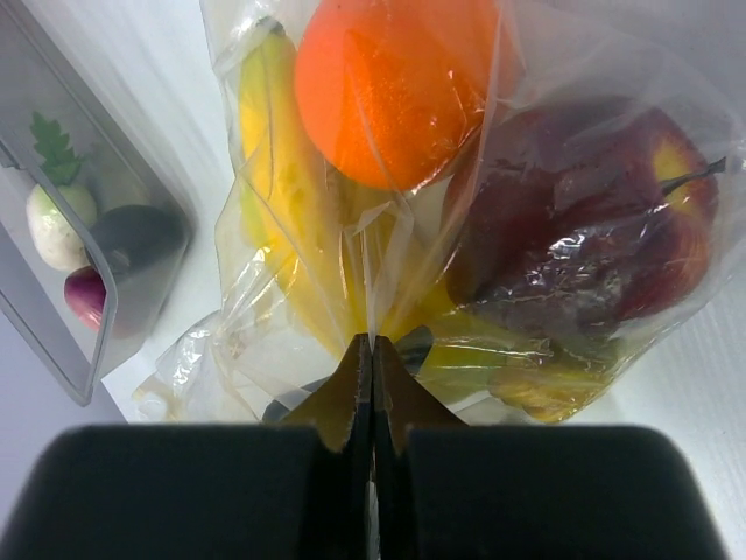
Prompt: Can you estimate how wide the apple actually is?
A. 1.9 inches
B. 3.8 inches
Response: B.

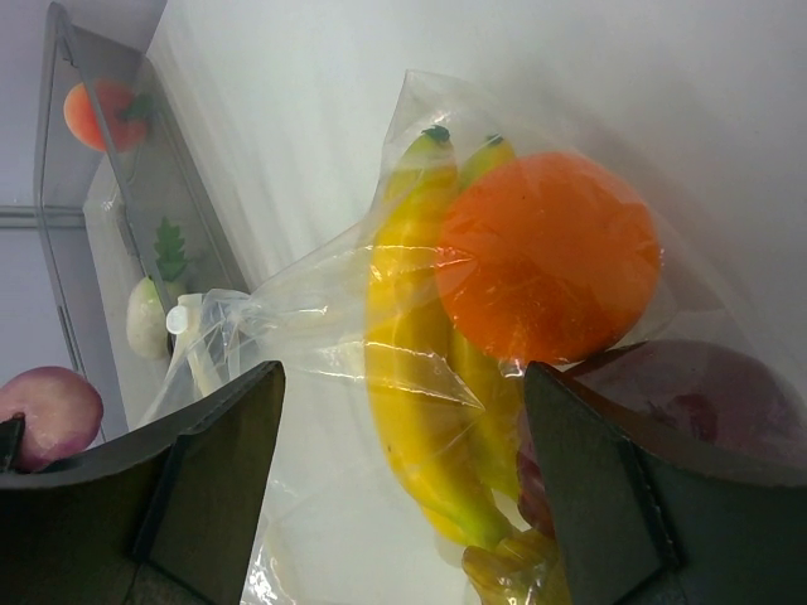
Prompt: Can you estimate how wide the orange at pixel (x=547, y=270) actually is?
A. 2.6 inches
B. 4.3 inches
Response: A.

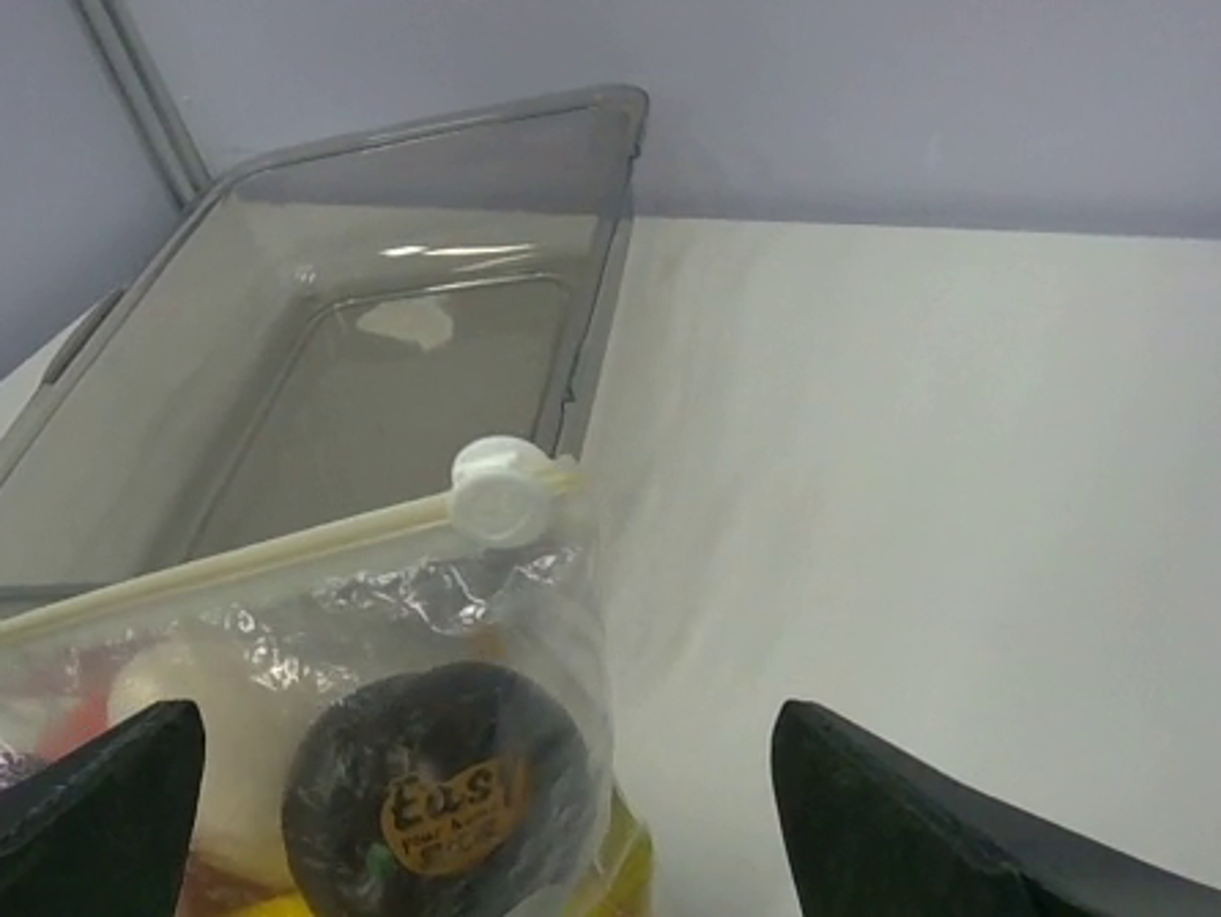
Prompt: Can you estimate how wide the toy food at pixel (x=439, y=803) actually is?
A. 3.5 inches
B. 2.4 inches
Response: B.

